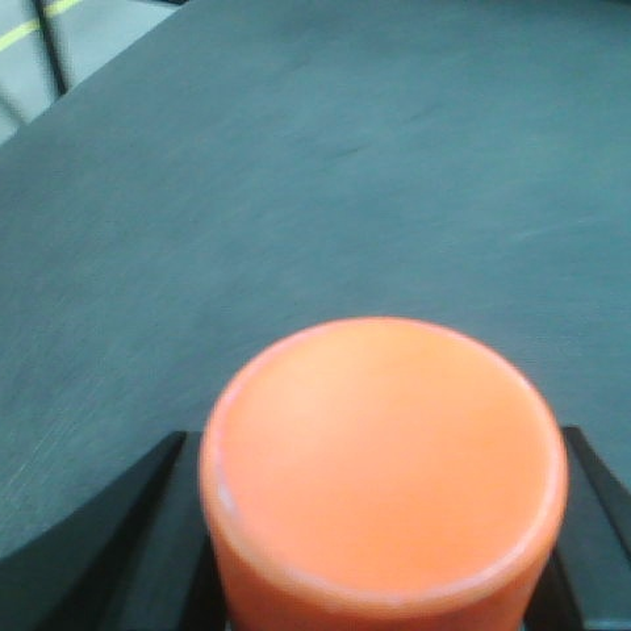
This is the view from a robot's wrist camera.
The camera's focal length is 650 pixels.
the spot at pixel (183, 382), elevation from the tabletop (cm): 0.0
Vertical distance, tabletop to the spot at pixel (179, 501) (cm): 10.9
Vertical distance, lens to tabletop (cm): 20.1
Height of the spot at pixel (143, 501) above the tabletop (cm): 11.2
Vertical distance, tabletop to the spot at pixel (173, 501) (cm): 10.9
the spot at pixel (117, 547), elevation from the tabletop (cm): 11.7
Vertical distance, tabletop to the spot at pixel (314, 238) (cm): 0.0
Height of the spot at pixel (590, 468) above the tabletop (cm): 11.1
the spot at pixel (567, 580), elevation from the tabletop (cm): 12.0
